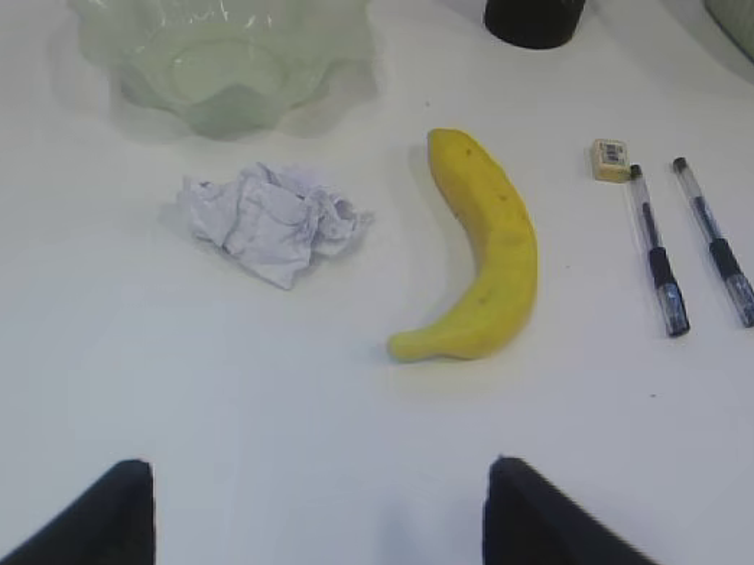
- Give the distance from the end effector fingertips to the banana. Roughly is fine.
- around 29 cm
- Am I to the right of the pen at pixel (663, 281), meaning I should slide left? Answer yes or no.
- no
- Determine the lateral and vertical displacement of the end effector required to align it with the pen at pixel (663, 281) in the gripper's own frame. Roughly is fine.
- 22 cm to the right, 6 cm down
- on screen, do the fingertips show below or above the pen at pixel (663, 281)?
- below
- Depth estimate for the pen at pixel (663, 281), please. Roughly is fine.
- around 45 cm
